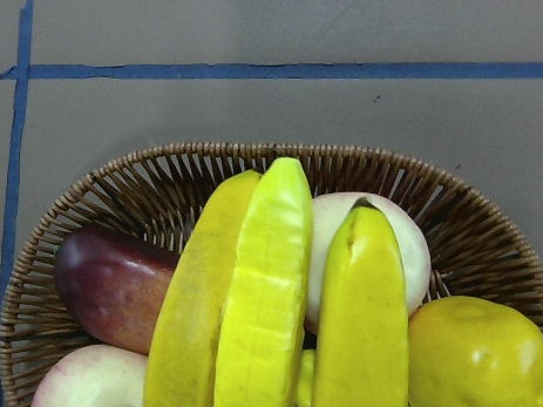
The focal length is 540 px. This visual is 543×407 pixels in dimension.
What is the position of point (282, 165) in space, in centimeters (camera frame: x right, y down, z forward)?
(0.5, -1.8, 25.5)

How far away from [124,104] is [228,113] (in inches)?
2.80

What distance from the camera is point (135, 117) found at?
0.359 meters

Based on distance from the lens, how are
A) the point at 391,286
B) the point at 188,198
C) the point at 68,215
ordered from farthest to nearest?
the point at 188,198
the point at 68,215
the point at 391,286

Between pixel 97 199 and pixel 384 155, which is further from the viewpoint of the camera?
pixel 97 199

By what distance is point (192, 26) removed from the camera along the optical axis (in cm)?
35.8

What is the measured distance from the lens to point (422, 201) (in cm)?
30.8

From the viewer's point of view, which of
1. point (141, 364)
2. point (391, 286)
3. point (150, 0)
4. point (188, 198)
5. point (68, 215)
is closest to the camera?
point (391, 286)

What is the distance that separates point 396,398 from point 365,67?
0.206 m

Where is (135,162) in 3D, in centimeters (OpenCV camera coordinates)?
(-7.9, -2.4, 31.3)

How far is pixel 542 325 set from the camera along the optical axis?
0.948 feet

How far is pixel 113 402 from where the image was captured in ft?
0.886

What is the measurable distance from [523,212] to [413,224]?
96mm

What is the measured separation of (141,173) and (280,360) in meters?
0.149

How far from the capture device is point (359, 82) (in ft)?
1.132

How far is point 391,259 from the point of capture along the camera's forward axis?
232 millimetres

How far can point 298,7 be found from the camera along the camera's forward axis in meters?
0.352

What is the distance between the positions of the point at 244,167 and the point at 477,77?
15.5 cm

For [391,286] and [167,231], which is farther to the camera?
[167,231]

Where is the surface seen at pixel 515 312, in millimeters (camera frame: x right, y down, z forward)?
(118, 53, 269)

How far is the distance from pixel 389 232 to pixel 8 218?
26.4cm

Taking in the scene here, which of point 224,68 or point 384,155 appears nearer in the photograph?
point 384,155

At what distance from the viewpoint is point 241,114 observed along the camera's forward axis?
0.352 meters
